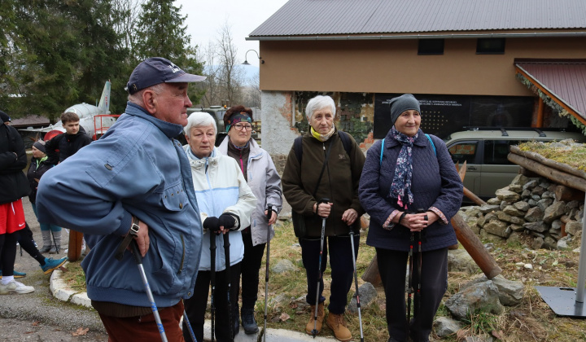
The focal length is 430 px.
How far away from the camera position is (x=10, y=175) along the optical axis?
4805 mm

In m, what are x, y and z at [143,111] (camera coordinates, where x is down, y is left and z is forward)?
(-0.28, 0.71, 2.08)

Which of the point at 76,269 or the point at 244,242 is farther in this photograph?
the point at 76,269

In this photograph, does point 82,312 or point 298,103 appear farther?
point 298,103

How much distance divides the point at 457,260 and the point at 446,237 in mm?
1806

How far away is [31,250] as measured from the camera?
5.25 metres

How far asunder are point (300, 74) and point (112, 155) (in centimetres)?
1503

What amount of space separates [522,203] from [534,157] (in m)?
0.74

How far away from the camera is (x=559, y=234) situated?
239 inches

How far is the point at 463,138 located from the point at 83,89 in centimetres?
1929

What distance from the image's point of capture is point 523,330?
3.39m

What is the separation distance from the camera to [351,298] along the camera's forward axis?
4.22m

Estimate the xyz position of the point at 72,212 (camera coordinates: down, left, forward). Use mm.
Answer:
(164, 882, 1734)

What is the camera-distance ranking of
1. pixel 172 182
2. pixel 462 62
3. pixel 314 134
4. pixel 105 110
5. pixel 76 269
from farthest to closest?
pixel 105 110 > pixel 462 62 > pixel 76 269 > pixel 314 134 > pixel 172 182

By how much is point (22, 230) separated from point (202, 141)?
325 centimetres

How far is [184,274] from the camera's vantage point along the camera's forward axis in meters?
2.18

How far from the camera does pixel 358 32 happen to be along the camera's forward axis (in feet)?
49.8

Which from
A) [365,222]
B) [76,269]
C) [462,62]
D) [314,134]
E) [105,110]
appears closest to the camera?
[314,134]

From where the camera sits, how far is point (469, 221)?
774cm

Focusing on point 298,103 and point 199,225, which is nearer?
point 199,225

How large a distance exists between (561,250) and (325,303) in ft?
10.4

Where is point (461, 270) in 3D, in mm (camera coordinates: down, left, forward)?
(1068, -1809, 4656)

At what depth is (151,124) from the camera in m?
2.05
